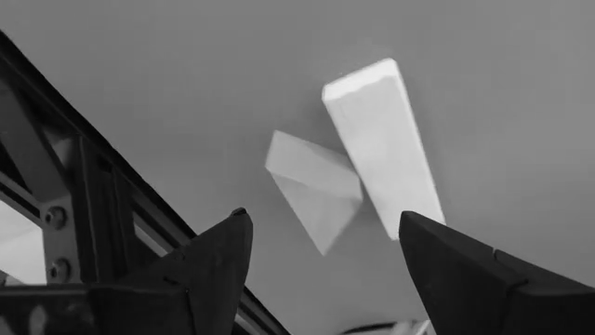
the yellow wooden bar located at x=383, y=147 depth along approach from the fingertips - 1.0 inches
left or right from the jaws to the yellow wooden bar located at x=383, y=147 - right
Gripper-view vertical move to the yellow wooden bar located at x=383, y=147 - up
